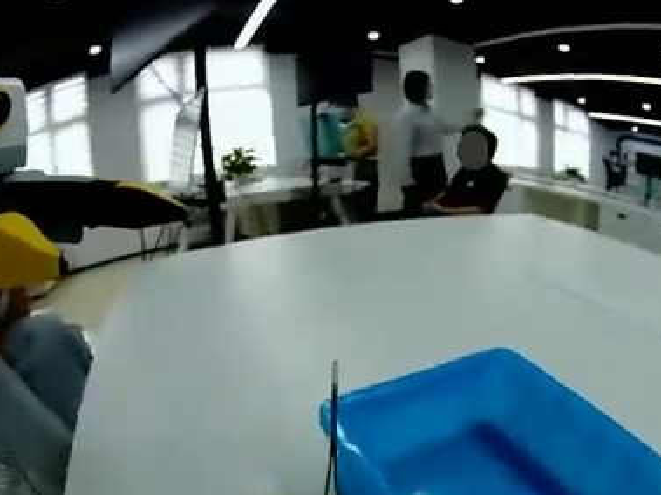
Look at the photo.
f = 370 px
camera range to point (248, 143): 4220 millimetres
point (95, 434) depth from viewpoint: 198 millimetres
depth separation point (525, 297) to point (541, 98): 4741 millimetres
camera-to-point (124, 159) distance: 3695 millimetres
